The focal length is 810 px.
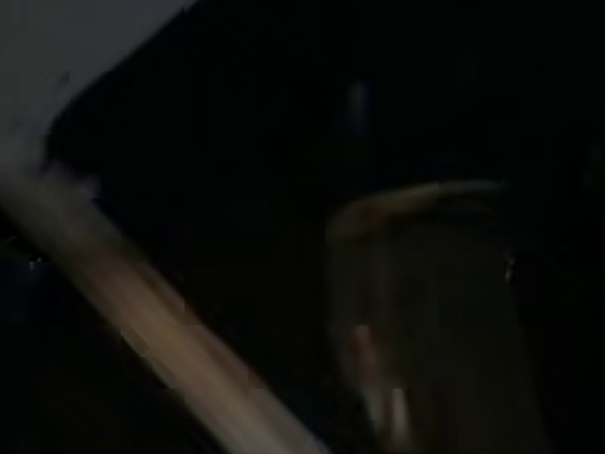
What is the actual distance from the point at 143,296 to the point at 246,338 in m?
0.089

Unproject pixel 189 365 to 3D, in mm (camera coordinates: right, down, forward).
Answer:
(-91, 111, 650)

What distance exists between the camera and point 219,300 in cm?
63.7

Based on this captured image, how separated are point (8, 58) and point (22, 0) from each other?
0.045m

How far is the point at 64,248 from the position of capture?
0.611 meters

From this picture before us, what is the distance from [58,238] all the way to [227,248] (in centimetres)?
13.2

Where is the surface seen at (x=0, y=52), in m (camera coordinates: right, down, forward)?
(-0.226, -0.131, 0.572)

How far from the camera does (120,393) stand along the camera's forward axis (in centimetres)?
64.5

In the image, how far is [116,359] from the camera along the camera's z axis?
0.638 meters

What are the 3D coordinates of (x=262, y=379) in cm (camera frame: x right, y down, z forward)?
(-3.3, 12.2, 65.8)

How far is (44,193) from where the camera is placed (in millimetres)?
600

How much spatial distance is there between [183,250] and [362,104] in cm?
17.7

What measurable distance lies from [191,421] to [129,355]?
0.076 m

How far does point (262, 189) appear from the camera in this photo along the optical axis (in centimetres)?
61.5

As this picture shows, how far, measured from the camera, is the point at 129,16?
1.884 ft

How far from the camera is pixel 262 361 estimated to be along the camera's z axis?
2.148ft

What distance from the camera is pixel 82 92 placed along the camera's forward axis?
585 millimetres

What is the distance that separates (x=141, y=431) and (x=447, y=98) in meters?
0.358
